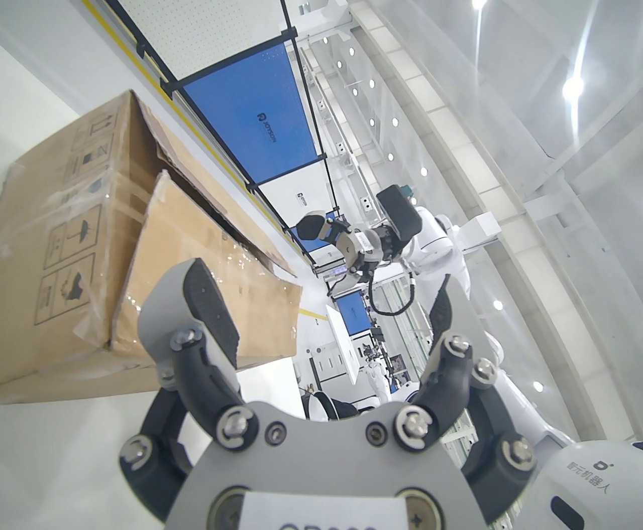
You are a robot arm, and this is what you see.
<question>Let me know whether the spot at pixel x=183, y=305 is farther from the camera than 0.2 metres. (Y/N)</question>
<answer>N</answer>
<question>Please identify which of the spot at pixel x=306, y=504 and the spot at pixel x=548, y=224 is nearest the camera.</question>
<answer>spot at pixel x=306, y=504</answer>
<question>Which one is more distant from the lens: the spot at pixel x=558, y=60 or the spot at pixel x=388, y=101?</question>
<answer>spot at pixel x=388, y=101</answer>
